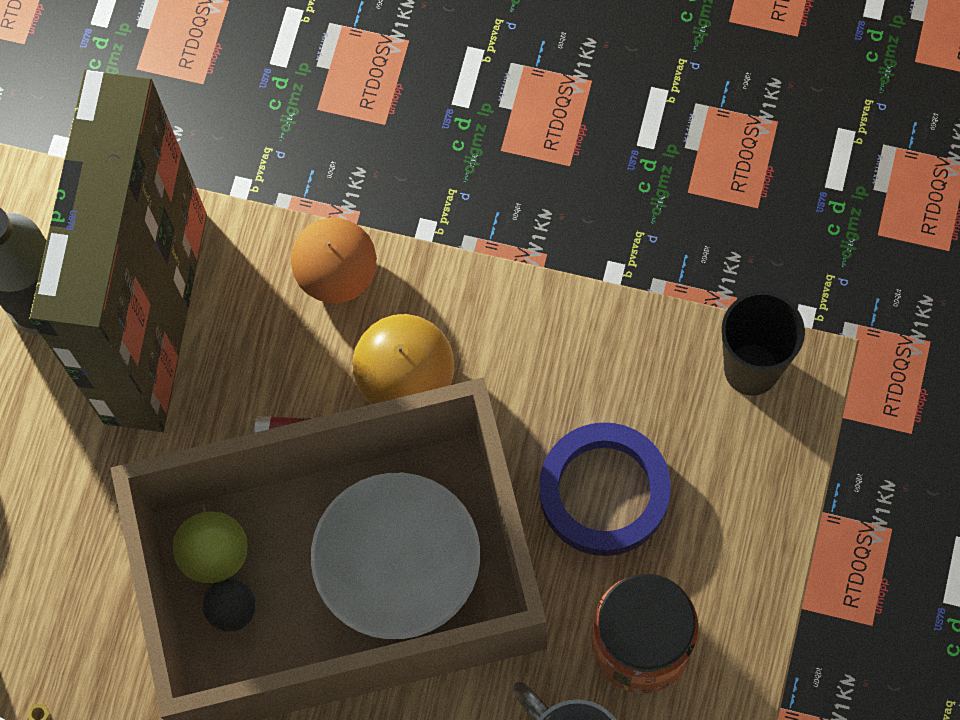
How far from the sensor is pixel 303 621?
6.029 ft

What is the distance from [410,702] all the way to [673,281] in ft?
3.059

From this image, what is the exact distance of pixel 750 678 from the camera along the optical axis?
181.6cm

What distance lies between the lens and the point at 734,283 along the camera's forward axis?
8.614 ft

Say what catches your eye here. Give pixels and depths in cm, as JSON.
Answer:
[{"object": "jar", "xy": [644, 633], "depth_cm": 172.2}, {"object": "cup", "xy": [760, 340], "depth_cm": 188.3}]

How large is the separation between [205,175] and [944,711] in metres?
1.053

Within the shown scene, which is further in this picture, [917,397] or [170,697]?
[917,397]

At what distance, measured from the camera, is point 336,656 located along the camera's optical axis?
1828 millimetres

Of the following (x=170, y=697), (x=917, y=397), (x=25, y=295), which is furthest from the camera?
(x=917, y=397)

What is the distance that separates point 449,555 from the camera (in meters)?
1.841

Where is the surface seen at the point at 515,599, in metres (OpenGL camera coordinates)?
(0.029, -0.195, -1.838)

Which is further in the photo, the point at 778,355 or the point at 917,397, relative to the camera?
the point at 917,397

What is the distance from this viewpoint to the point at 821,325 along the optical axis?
102.65 inches

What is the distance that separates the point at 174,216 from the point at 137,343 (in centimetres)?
12.6

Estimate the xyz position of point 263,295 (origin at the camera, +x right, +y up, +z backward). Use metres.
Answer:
(-0.185, 0.055, -1.924)

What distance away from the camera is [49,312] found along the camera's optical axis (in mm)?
1623

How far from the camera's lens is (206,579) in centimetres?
180.1

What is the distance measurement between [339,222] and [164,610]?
0.353 metres
